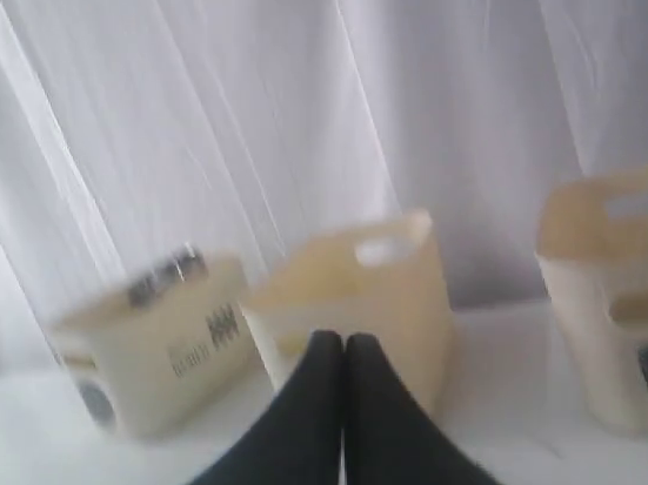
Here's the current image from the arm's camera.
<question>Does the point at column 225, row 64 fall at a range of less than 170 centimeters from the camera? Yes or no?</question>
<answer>Yes</answer>
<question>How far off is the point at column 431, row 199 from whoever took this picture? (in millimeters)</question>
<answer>Approx. 826 millimeters</answer>
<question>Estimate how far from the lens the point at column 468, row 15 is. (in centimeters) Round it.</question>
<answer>Approx. 71 centimeters</answer>
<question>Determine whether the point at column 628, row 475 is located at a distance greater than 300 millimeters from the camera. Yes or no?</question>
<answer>Yes</answer>
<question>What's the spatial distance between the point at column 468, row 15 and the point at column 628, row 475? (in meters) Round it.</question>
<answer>Approx. 0.54 meters</answer>
